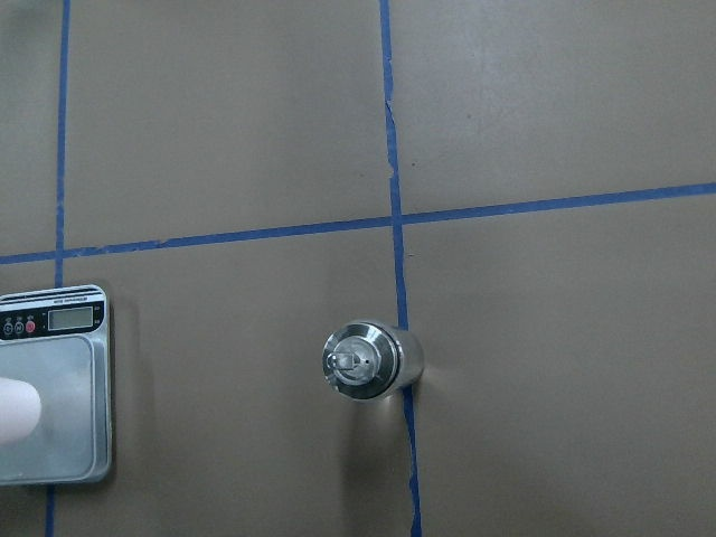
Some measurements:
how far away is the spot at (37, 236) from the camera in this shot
Around 0.609 meters.
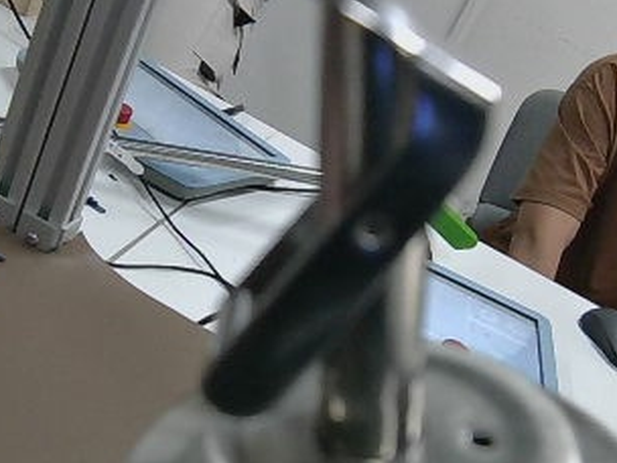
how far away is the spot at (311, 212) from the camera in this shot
Around 0.153 meters.
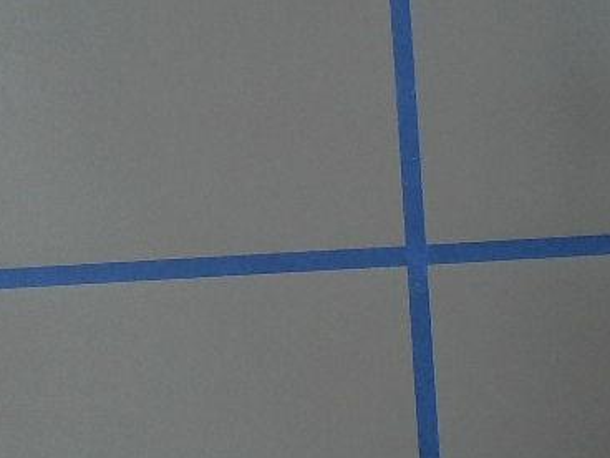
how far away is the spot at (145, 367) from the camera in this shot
Around 0.381 meters.
